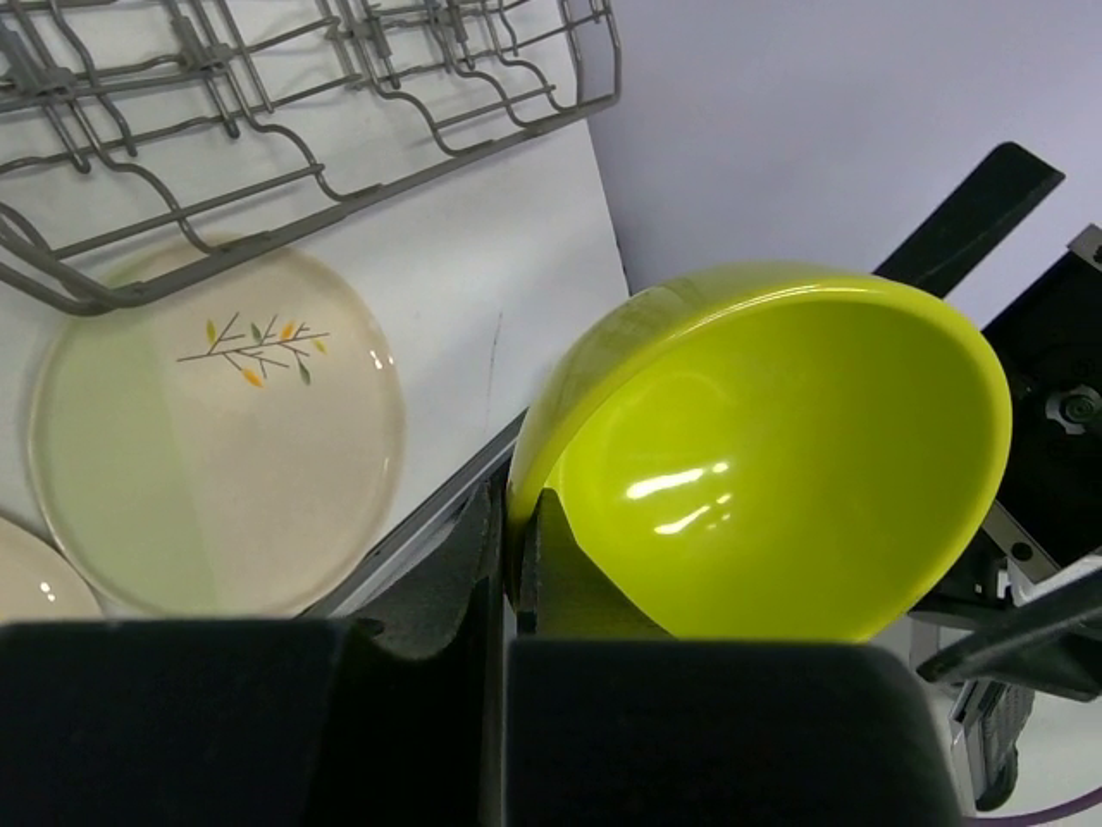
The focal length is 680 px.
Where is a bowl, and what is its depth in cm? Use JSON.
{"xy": [770, 443], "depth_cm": 17.9}
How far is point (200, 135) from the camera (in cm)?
34.8
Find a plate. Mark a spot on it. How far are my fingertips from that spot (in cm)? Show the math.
Where the fingertips would meet: pixel (521, 498), depth ≈ 14.9 cm
Plate: pixel (219, 422), depth ≈ 35.5 cm
Ahead = object depth − fingertip depth = 35.5 − 14.9 = 20.6 cm
Right of the fingertips ≈ -16.8 cm
Down from the fingertips ≈ -1.5 cm
Straight-line distance = √(ahead² + right² + down²) = √(20.6² + (-16.8)² + (-1.5)²) = 26.6 cm
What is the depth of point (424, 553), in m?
0.49
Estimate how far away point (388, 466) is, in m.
0.45
